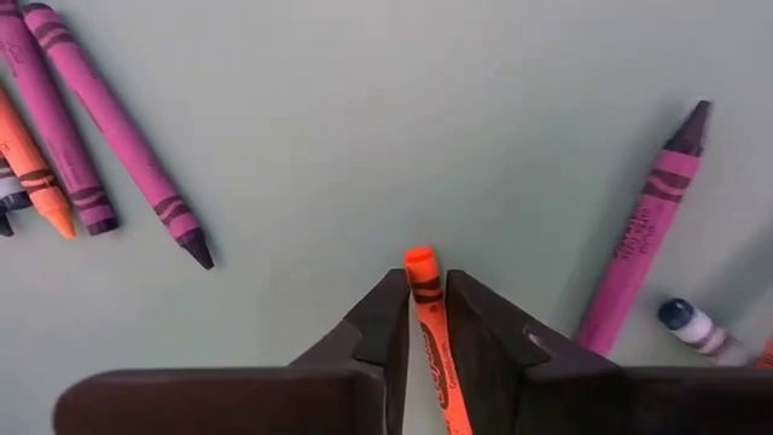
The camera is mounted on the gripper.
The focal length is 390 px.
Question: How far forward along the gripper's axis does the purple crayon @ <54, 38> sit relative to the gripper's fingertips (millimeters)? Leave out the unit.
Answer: 20

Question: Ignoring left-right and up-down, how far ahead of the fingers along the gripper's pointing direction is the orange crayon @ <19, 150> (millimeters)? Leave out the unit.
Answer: 18

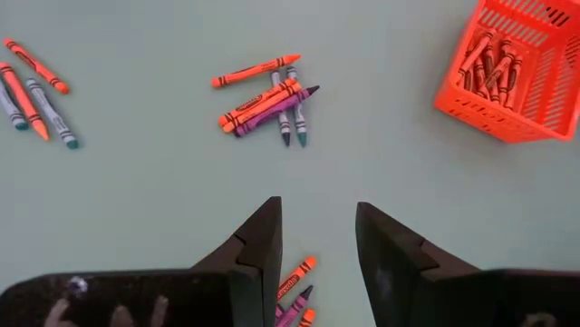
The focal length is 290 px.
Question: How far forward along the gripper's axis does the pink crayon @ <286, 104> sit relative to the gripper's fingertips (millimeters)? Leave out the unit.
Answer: 192

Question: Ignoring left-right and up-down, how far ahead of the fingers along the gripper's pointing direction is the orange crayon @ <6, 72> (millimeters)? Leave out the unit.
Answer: 200

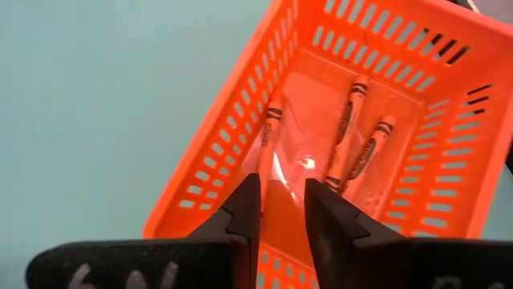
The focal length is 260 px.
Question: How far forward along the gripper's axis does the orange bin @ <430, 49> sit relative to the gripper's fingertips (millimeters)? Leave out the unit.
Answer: 52

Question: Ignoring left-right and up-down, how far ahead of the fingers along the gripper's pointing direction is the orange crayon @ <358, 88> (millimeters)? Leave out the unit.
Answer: 68

